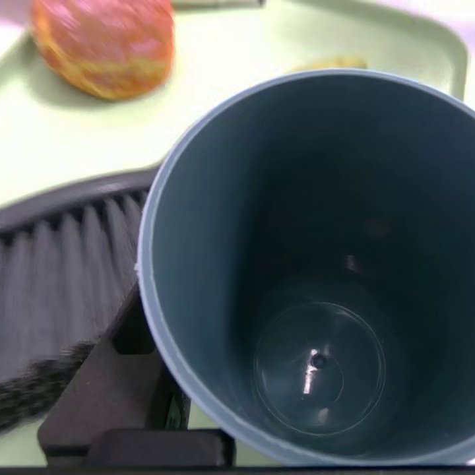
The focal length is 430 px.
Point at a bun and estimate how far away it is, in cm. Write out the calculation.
Position in the image: (105, 45)
Edges: (39, 50), (174, 50)
Apparent span = 174 − 39 = 135 px
Real span ≈ 7.0 cm
Distance = focal length × real span / apparent span = 430 × 7.0 / 135 = 22.3 cm
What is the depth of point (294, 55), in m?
0.287
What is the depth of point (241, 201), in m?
0.107
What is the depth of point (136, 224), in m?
0.168
